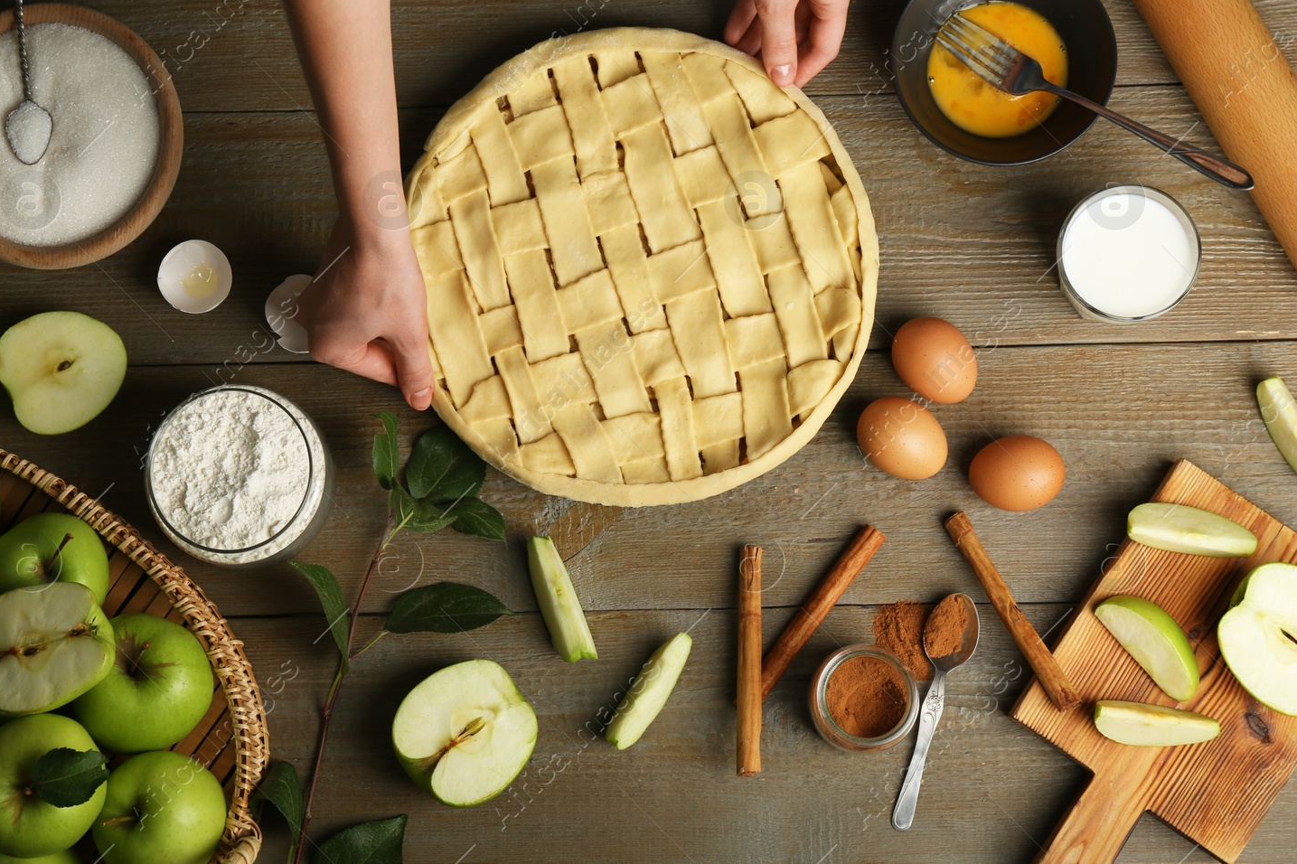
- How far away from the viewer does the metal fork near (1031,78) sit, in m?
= 0.679
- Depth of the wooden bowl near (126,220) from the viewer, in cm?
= 68.5
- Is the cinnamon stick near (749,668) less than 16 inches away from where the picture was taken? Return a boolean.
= false
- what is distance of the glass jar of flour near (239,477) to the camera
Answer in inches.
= 25.5
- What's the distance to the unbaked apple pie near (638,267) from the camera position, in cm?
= 67.6
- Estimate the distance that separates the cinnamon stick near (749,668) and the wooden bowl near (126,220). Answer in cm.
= 43.7
